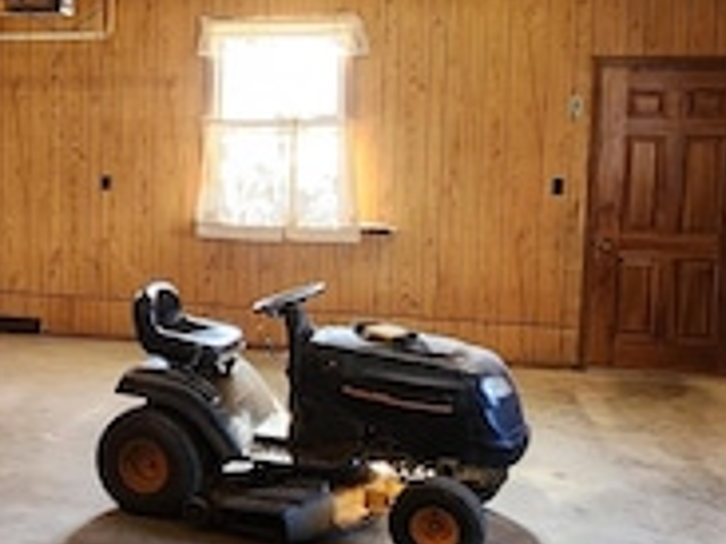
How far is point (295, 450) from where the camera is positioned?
409cm

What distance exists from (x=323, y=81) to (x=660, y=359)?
2588 millimetres

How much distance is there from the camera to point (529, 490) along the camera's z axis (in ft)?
15.7

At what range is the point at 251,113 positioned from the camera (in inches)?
280

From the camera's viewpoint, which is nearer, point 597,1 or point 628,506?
point 628,506

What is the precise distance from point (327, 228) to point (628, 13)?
2129mm

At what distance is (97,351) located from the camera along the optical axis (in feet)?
22.6

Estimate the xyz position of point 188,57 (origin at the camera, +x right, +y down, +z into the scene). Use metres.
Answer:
(-1.15, -1.41, 7.07)

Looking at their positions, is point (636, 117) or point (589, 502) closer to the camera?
point (589, 502)

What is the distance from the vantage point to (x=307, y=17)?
6.98 metres

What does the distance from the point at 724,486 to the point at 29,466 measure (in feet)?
9.32

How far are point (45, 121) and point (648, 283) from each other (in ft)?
12.7

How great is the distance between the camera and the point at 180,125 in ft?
23.4

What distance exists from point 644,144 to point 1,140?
4029mm

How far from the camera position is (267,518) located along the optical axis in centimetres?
389

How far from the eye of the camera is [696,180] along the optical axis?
711 centimetres

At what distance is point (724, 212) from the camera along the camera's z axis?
713 cm

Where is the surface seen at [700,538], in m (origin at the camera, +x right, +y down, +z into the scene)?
(1.11, 0.93, 4.46)

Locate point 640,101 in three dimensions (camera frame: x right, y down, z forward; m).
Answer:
(1.52, -1.03, 7.07)

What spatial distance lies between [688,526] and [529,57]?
330 centimetres
